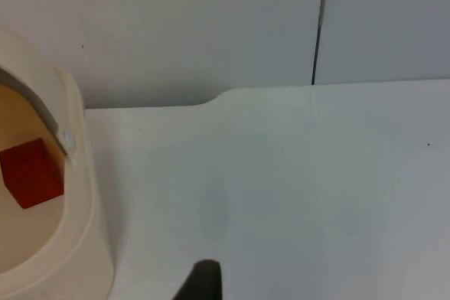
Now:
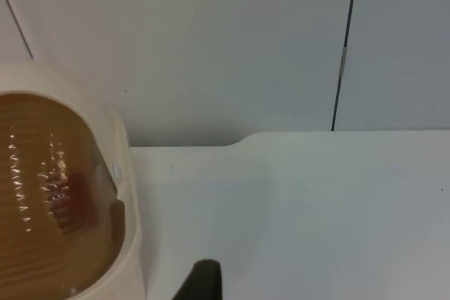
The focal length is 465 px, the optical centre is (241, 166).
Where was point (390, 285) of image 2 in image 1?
[373, 248]
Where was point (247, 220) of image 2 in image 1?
[222, 184]
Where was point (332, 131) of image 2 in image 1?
[312, 85]
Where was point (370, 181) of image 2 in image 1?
[351, 139]
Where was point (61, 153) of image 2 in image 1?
out of view
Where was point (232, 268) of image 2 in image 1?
[206, 236]
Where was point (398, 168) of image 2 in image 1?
[381, 123]
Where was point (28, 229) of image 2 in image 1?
out of view
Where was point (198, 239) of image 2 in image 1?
[169, 206]
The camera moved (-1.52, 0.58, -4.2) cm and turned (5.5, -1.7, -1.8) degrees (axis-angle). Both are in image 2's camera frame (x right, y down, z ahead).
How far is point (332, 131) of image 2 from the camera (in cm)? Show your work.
Same point in image 1: (312, 85)
Lens distortion: small
Without the rotation = (312, 85) rotated by (-5.5, 1.7, 1.8) degrees = (327, 133)
Disparity in x = 327 - 332 = -5 px, too small to triangulate
Estimated depth ≈ 68.5 cm
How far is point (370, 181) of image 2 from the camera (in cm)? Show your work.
Same point in image 1: (351, 139)
Lens distortion: small
Without the rotation = (351, 139) rotated by (-5.5, 1.7, 1.8) degrees = (366, 187)
Disparity in y = 187 - 181 = 6 px, too small to triangulate
Estimated depth ≈ 61.5 cm
